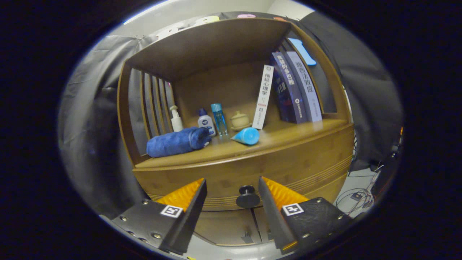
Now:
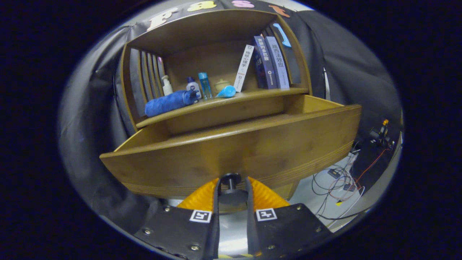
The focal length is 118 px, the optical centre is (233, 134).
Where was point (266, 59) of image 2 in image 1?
[291, 83]
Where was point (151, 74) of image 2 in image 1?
[157, 102]
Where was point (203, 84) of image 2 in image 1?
[217, 118]
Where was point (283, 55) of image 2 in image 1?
[310, 75]
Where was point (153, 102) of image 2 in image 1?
[155, 140]
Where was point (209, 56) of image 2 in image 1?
[222, 82]
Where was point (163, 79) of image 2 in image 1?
[171, 110]
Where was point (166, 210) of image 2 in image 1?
on the gripper
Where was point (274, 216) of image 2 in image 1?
on the gripper
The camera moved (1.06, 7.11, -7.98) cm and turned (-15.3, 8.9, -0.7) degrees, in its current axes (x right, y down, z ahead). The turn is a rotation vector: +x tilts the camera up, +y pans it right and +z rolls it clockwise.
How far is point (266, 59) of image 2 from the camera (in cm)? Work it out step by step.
Match in image 1: (291, 83)
Lens distortion: too large to triangulate
Depth ≈ 33.2 cm
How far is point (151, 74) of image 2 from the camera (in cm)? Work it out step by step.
Match in image 1: (157, 102)
Lens distortion: too large to triangulate
Depth ≈ 35.3 cm
